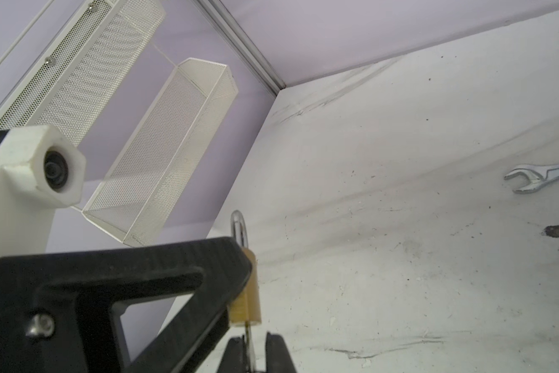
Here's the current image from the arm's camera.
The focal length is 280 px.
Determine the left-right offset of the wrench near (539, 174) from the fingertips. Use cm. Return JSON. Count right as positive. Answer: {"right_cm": 27.4}
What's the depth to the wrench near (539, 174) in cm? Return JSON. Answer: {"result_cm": 26.7}
